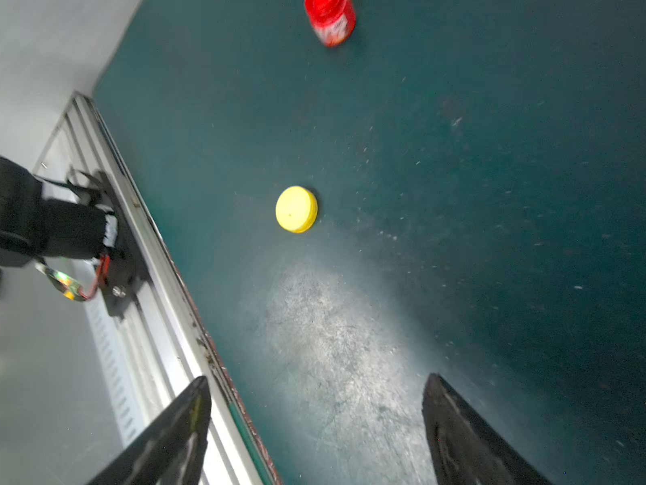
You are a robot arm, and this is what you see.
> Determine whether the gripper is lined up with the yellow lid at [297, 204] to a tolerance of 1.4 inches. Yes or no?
yes
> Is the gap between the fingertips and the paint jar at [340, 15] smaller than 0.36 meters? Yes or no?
yes
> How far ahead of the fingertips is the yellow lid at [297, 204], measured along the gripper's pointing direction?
14.3 centimeters
